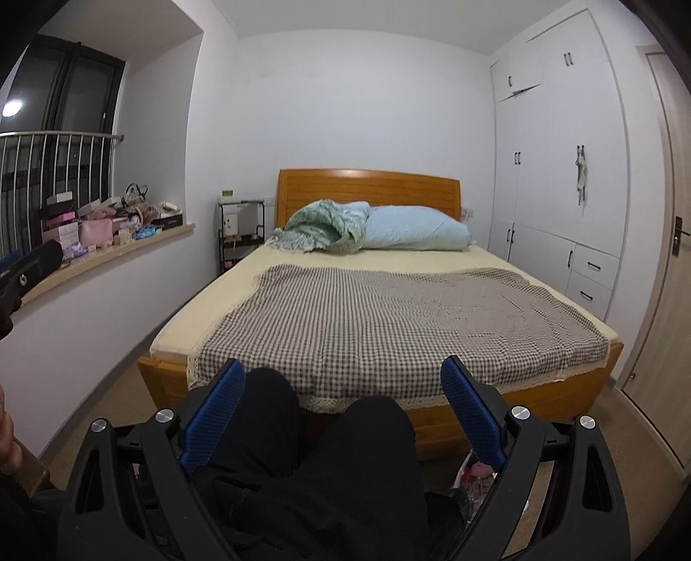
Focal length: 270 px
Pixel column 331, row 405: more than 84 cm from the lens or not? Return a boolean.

False

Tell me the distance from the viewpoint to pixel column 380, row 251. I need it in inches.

68.7

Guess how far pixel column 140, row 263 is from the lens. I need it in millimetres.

1191

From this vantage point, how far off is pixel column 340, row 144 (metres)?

2.201

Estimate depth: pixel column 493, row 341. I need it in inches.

26.2

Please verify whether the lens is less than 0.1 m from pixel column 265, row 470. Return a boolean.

False

